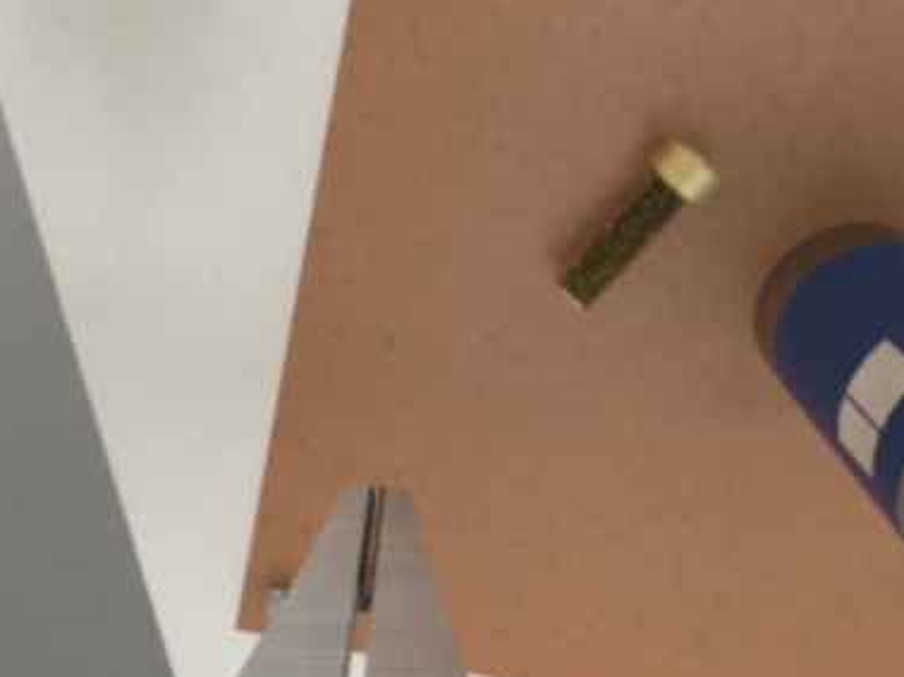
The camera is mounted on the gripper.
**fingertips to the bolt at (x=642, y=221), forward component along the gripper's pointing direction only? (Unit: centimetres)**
8.3 cm.

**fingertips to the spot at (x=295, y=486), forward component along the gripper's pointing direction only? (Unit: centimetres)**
9.6 cm.

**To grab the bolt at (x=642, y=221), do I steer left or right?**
Right.

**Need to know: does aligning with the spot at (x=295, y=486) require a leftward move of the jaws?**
Yes.

